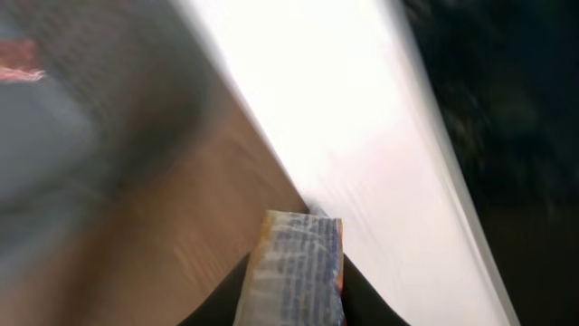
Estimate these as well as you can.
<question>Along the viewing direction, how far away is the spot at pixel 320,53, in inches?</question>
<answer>The depth of the spot at pixel 320,53 is 22.3 in.</answer>
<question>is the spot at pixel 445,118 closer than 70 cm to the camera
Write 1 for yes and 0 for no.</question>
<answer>1</answer>
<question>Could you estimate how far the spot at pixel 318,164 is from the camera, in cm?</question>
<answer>The depth of the spot at pixel 318,164 is 69.5 cm.</answer>
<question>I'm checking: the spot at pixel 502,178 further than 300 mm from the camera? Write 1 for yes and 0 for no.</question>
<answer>1</answer>
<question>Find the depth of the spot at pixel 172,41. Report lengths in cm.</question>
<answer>In this image, the depth of the spot at pixel 172,41 is roughly 56.6 cm.</answer>
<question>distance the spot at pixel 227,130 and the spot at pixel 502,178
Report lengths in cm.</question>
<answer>Measured point to point, the spot at pixel 227,130 and the spot at pixel 502,178 are 56.0 cm apart.</answer>
